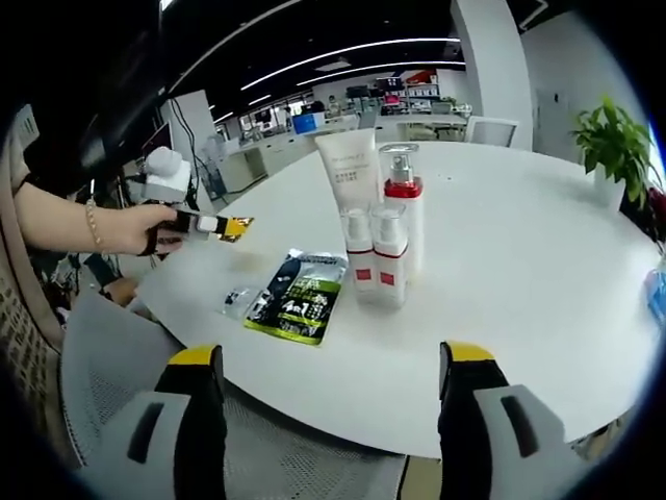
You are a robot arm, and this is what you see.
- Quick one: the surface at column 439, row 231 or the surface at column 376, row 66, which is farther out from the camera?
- The surface at column 376, row 66.
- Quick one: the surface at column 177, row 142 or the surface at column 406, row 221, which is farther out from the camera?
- The surface at column 177, row 142.
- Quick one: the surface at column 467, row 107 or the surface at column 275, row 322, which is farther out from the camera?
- The surface at column 467, row 107.
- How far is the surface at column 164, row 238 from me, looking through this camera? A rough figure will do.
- Around 27 centimetres.
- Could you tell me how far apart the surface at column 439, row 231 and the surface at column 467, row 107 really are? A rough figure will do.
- Around 460 centimetres.
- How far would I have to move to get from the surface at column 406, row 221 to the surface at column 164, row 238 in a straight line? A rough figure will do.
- Around 33 centimetres.
